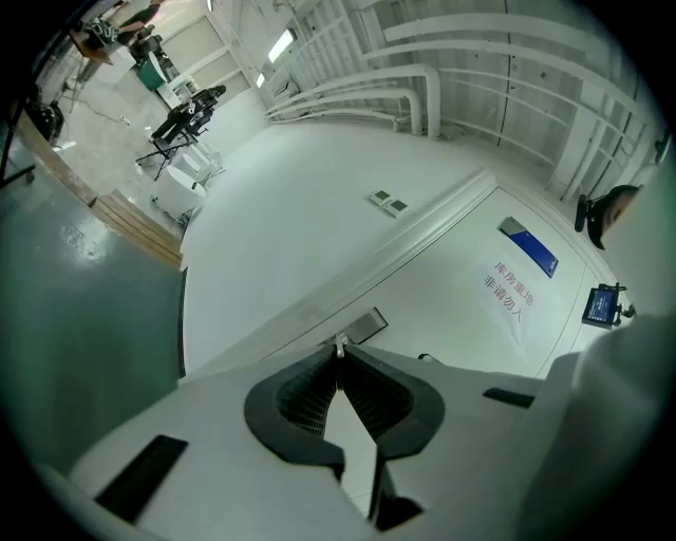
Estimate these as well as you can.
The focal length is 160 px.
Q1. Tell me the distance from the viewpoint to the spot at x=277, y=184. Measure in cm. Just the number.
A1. 118.9

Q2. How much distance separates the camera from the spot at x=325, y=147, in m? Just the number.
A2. 1.288

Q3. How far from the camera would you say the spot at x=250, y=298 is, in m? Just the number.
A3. 0.690

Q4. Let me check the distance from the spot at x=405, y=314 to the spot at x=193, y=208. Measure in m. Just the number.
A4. 2.787

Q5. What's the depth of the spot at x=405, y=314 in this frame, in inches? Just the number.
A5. 18.3

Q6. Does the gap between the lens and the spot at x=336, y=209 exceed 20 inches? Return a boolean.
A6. true

